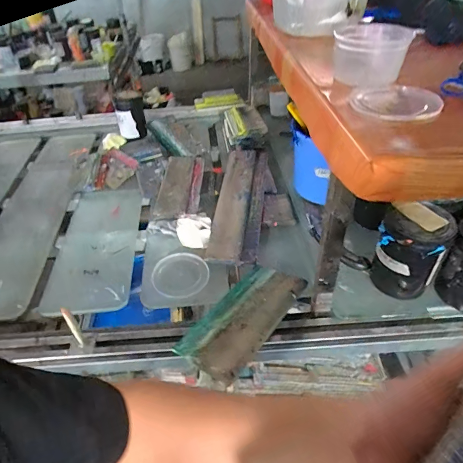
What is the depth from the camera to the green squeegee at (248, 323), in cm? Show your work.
Edges: (280, 271), (199, 370)
Actual size parallel to the image plane ~ 24.9 cm
Size in pixels = sqrt((280 - 199)**2 + (370 - 271)**2) = 128 px
Focal length ~ 360 px
Distance from the camera = focal length * actual size / size in pixels = 360 * 24.9 / 128 = 70.0 cm
